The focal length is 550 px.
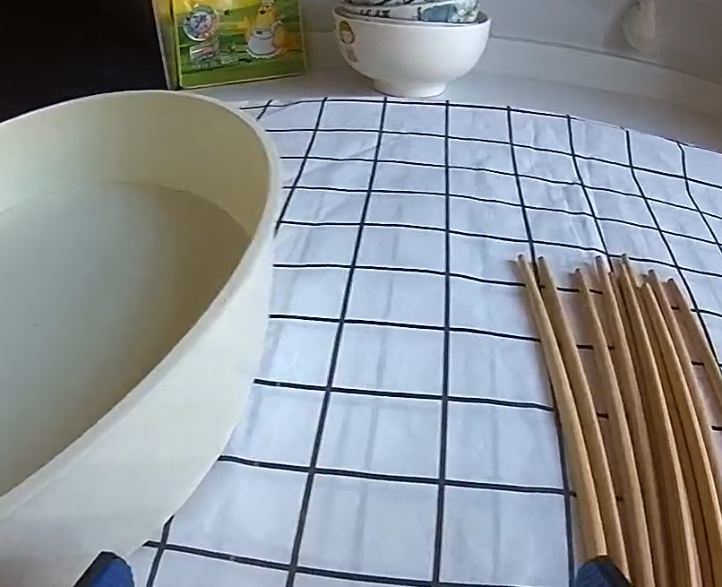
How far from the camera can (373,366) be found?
0.741 feet

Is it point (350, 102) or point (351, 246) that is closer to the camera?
point (351, 246)

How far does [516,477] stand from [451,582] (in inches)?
1.88

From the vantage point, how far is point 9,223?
0.281 meters

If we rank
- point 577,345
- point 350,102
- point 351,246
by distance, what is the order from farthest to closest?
point 350,102, point 351,246, point 577,345

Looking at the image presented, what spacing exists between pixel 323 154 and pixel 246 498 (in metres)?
0.253

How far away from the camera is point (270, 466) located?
7.44 inches

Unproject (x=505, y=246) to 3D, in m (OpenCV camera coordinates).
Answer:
(0.078, -0.027, 0.291)

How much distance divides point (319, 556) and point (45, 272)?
0.193m

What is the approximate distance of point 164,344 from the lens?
204mm

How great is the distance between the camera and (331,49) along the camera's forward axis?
20.32 inches

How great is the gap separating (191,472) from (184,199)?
169 millimetres

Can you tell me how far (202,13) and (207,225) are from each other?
1.076ft

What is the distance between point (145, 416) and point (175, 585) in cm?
7.5

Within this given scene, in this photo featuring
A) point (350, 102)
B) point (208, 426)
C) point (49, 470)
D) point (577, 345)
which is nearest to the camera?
point (49, 470)

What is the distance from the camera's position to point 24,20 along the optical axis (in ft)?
1.342

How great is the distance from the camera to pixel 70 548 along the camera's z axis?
4.45 inches

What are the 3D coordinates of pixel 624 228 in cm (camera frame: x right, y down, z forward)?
(16.1, -4.6, 31.1)

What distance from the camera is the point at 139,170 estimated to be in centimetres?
29.3

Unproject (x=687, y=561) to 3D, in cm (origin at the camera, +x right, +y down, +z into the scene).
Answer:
(11.4, 8.6, 14.7)

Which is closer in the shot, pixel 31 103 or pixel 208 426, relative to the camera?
pixel 208 426

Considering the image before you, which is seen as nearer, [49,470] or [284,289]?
[49,470]

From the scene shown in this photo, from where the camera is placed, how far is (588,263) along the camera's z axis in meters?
0.282
